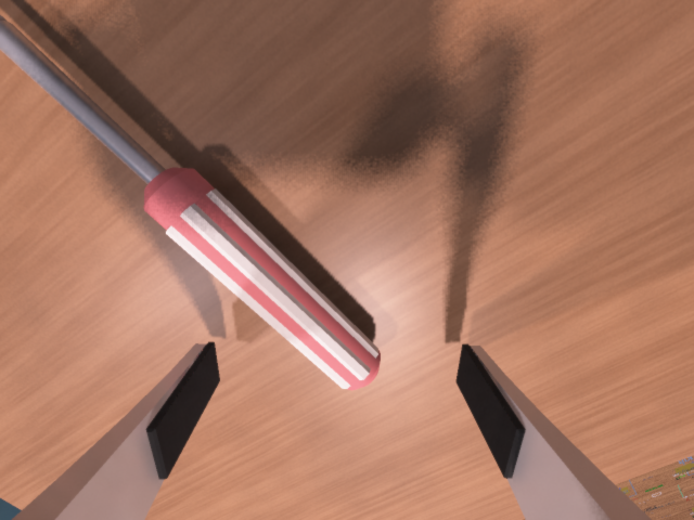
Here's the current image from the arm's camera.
- the screwdriver at column 217, row 234 z distance from camera: 0.070 m
- farther of point column 28, row 36 and point column 110, row 322: point column 110, row 322
- depth of point column 467, row 194: 0.082 m
- point column 185, row 79 depth from viewpoint: 0.072 m
- point column 220, row 339 z-depth: 0.100 m
